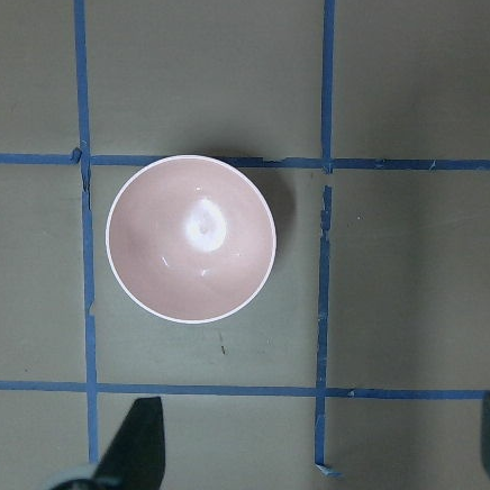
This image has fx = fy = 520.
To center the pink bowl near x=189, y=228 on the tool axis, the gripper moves 0.102 m left and 0.013 m up.
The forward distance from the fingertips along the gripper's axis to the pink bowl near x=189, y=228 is 0.362 m.
